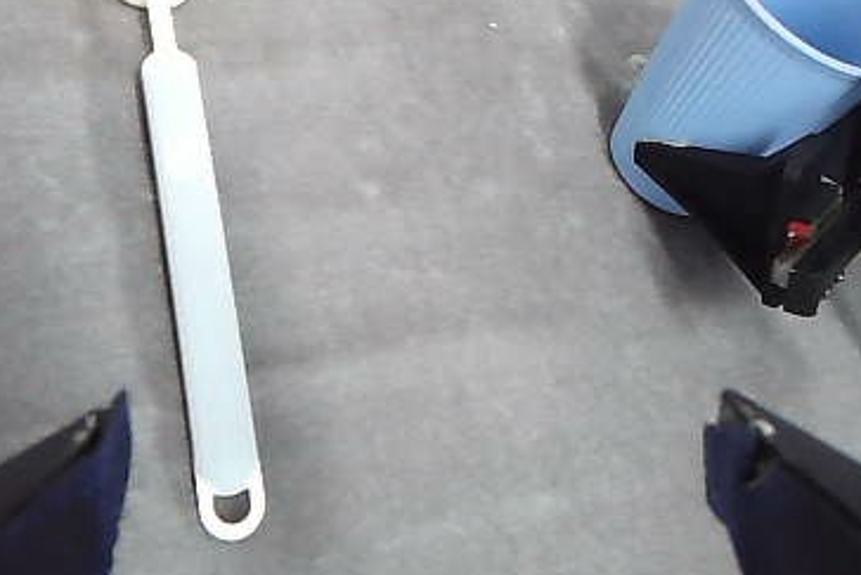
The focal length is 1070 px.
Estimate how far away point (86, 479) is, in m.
0.11
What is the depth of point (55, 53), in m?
0.38
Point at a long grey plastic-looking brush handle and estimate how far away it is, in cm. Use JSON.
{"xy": [223, 436], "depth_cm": 31.5}
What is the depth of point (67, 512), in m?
0.11
